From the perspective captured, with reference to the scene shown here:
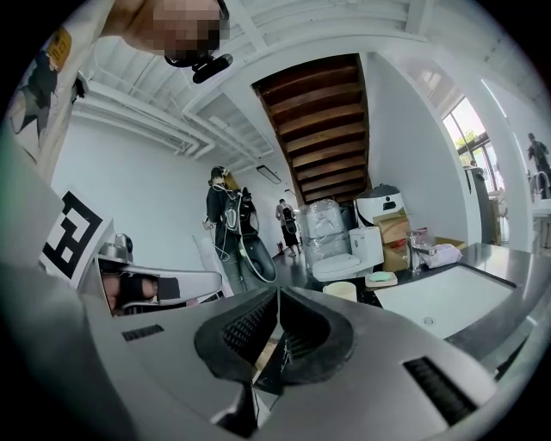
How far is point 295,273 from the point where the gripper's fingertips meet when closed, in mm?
2429

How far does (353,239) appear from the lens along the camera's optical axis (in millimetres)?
1229

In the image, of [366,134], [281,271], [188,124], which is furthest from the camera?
[281,271]

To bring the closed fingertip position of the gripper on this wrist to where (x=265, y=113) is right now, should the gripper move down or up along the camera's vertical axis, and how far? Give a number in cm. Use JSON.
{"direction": "up", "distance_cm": 141.1}

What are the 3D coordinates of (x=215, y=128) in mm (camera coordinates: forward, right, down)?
(1461, -880, -1272)

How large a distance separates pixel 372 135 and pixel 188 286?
7.590ft

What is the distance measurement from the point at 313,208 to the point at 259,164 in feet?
6.02

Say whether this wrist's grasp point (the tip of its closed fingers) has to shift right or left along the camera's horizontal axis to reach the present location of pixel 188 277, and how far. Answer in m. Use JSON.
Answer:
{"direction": "left", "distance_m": 0.075}

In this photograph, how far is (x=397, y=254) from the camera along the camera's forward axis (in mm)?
789

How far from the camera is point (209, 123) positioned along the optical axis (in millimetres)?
1363

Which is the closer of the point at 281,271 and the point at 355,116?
the point at 355,116

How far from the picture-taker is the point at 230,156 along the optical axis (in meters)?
2.45

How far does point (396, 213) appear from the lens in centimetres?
108.0

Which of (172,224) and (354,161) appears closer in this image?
(172,224)

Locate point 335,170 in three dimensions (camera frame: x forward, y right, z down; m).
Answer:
(2.015, 0.941, -0.863)

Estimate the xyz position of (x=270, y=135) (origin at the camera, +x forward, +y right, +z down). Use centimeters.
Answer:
(189.6, -14.5, -139.7)

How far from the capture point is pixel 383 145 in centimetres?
126.5

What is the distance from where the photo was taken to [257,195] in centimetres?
347.2

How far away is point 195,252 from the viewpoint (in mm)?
1624

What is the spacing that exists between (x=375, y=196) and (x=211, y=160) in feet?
8.77

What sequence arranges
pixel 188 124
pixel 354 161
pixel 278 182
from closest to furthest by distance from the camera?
pixel 188 124, pixel 354 161, pixel 278 182

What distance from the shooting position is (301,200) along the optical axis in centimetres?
253.5

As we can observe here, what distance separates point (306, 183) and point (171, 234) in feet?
7.61

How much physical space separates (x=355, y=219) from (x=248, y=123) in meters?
2.25

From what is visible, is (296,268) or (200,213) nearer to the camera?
(200,213)

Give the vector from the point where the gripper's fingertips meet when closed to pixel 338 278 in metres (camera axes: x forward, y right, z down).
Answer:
(0.933, 0.531, 0.457)

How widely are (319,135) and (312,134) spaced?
10.1cm
